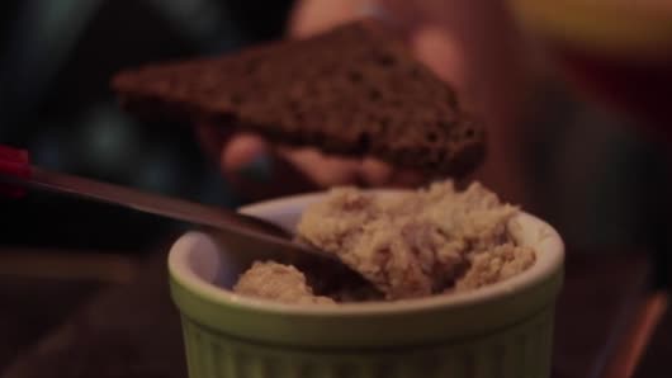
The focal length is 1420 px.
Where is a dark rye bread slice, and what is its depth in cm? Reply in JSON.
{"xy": [320, 98], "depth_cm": 40.1}
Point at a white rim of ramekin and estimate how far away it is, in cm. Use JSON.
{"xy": [439, 301], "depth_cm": 30.5}
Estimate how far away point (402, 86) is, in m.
0.40
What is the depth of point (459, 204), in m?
0.34
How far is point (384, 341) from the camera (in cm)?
30.5
